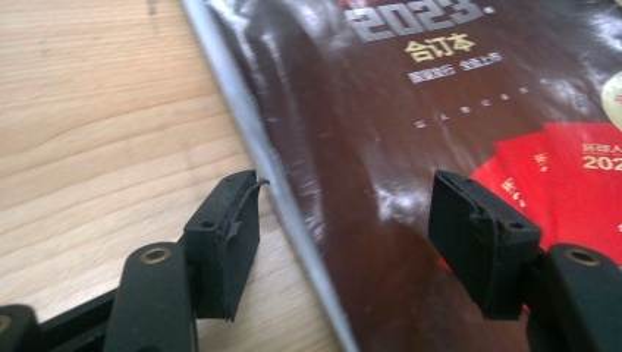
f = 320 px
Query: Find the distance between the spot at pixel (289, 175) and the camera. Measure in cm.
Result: Approximately 10.3 cm.
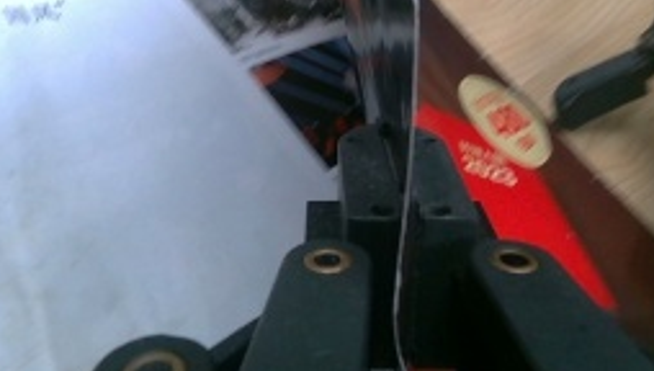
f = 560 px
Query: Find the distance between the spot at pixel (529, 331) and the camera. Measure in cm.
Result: Approximately 5.9 cm.
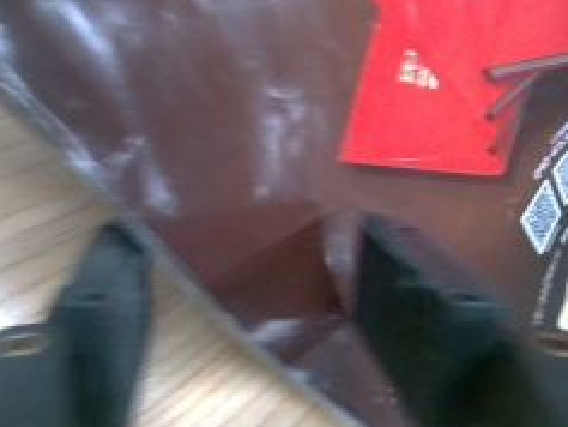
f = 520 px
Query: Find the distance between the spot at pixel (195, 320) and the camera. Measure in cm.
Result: Approximately 10.8 cm.
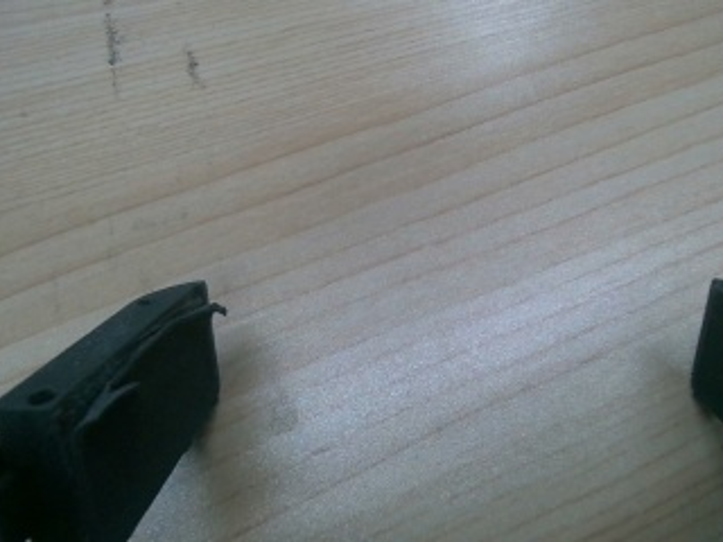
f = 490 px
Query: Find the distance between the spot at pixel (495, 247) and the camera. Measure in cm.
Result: Approximately 11.0 cm.
